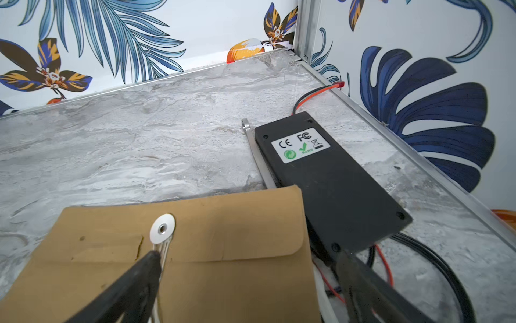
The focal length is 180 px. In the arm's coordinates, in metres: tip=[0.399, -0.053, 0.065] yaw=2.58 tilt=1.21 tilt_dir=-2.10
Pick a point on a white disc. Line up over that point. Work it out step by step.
White disc: at (162, 229)
Going straight down, the gripper lands at: (255, 279)
Error right in the image ~ -0.087 m
Error up in the image ~ 0.040 m
Image right, in the arm's axes = (cos(yaw), sin(yaw)) = (cos(2.58), sin(2.58)) = (-0.846, 0.533)
Image up, in the arm's axes = (-sin(yaw), cos(yaw)) = (-0.533, -0.846)
Move = error right * image right + error up * image up = -0.087 * (-0.846, 0.533) + 0.040 * (-0.533, -0.846) = (0.052, -0.080) m
New position = tip + move = (0.399, -0.053) + (0.052, -0.080) = (0.451, -0.133) m
Distance to move = sqrt(0.052**2 + (-0.080)**2) = 0.095 m
Already lined up (within 0.02 m)? 0.095 >= 0.02, so no
